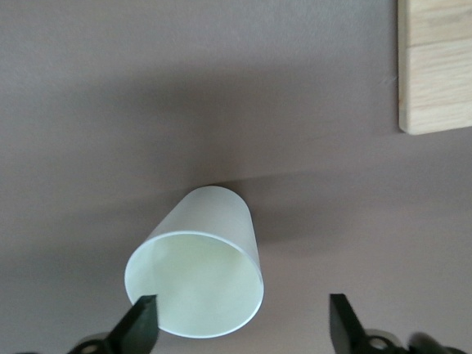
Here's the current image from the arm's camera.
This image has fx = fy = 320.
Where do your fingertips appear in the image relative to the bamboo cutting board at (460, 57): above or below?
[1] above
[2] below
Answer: [2]
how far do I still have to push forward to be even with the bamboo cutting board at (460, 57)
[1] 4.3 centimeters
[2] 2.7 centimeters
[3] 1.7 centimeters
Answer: [1]
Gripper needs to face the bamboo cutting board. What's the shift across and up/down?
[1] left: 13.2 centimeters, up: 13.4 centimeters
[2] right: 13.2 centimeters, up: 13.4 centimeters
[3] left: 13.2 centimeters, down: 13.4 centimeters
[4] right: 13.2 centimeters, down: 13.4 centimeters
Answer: [2]
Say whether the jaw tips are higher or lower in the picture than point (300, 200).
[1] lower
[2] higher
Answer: [1]
